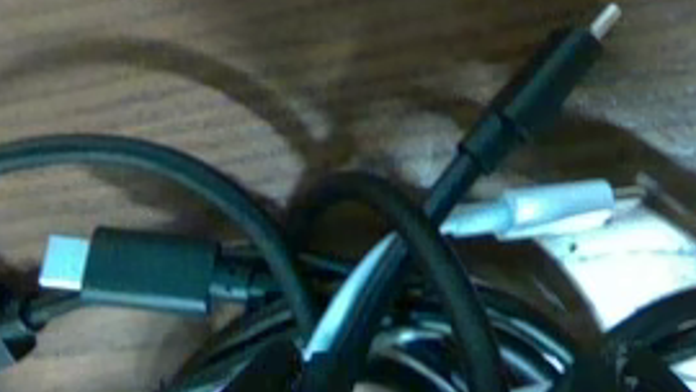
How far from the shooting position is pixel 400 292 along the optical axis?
12.8cm

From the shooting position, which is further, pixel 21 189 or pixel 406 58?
pixel 21 189

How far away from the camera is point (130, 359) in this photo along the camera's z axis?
0.163 metres

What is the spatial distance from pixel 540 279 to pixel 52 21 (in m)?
0.092

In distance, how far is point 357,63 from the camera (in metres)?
0.134

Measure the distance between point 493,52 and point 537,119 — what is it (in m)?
0.013

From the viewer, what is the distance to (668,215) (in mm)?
130

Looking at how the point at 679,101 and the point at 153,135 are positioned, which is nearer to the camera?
the point at 679,101

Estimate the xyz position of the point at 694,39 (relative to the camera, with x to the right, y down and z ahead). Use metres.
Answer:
(0.053, -0.023, 0.120)

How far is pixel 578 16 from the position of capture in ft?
0.404

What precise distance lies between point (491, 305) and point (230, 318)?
0.162 ft

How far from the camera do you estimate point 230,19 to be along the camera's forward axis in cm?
13.7

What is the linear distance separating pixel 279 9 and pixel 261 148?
0.078 feet

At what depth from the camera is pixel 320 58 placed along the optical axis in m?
0.135

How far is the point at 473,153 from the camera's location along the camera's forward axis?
126mm

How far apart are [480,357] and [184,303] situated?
6.0cm

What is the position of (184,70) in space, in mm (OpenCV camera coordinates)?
(-27, -21, 142)

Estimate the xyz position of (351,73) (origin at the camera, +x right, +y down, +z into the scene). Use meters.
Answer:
(0.001, -0.020, 0.135)

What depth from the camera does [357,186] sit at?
122 mm

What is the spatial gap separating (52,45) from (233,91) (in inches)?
1.26

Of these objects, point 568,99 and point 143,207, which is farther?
point 143,207
